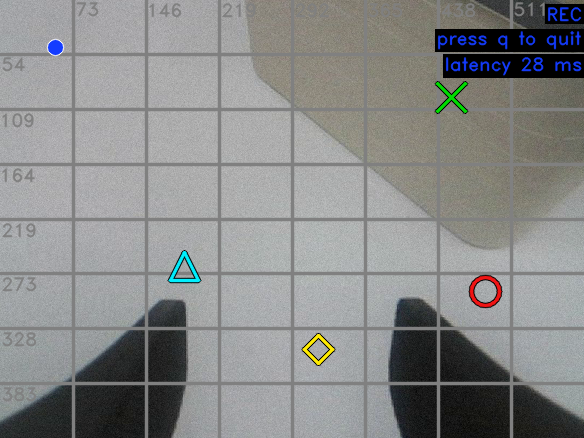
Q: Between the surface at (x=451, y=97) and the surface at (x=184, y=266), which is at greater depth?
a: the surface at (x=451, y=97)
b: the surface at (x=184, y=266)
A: b
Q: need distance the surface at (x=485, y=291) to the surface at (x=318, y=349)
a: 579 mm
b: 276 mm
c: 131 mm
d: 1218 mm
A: c
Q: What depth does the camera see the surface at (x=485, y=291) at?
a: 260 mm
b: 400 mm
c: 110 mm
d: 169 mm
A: b
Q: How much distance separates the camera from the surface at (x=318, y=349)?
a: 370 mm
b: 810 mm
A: a
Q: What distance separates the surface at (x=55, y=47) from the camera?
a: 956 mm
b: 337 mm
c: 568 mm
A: c
